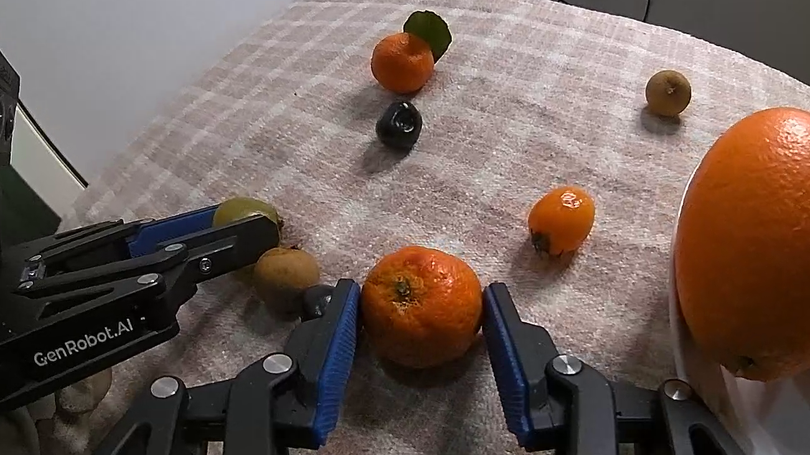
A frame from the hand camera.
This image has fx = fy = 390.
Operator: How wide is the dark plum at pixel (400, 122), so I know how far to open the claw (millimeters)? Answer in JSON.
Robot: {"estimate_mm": 22}
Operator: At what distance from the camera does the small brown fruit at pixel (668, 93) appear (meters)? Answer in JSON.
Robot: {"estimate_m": 0.168}
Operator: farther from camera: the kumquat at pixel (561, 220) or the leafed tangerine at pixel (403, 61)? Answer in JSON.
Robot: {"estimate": "leafed tangerine"}
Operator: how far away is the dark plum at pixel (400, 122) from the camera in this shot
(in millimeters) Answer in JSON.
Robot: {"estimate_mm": 189}
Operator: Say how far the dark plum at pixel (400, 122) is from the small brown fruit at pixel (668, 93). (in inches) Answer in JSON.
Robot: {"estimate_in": 5.7}
